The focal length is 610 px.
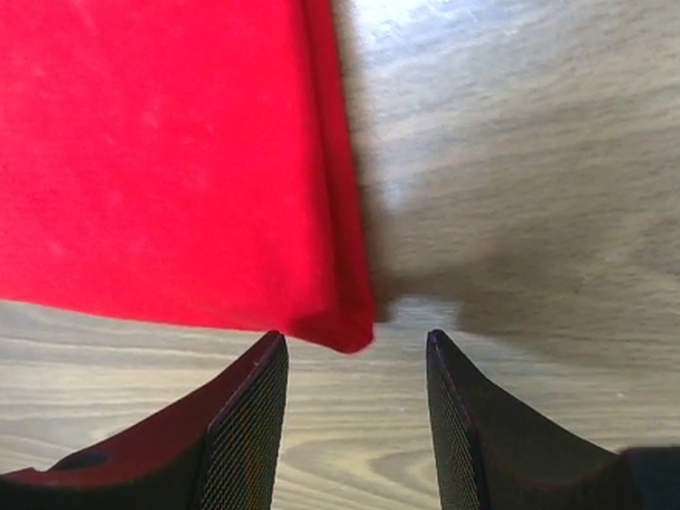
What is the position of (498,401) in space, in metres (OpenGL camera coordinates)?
(0.026, -0.024, -0.098)

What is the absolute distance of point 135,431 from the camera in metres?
0.090

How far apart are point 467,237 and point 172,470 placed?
0.093 metres

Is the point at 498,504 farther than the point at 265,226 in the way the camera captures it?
No

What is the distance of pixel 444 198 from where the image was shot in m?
0.142

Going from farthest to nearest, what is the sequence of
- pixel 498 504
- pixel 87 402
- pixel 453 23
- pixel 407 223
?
pixel 87 402, pixel 407 223, pixel 453 23, pixel 498 504

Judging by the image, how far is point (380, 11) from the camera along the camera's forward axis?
0.131 m

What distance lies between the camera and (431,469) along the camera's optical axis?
181 mm

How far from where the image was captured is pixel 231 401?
0.101 metres

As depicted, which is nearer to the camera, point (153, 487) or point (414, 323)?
point (153, 487)

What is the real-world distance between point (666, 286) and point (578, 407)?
4.0 centimetres

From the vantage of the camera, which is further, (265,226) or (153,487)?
(265,226)

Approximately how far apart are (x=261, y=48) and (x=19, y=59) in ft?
0.239

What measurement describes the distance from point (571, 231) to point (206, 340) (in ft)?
0.408

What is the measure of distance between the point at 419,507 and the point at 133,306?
0.108 m

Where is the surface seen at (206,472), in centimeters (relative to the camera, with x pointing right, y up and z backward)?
(-1.8, -3.0, -8.3)

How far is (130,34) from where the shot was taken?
0.475 ft

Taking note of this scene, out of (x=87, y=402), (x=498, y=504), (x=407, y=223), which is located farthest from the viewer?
(x=87, y=402)

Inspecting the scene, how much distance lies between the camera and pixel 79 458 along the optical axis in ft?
0.259

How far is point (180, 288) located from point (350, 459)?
7.9 cm

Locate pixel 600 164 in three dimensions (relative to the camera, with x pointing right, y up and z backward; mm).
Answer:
(54, 19, -123)

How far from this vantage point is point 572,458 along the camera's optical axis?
0.071 meters

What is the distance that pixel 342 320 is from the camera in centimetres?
15.5
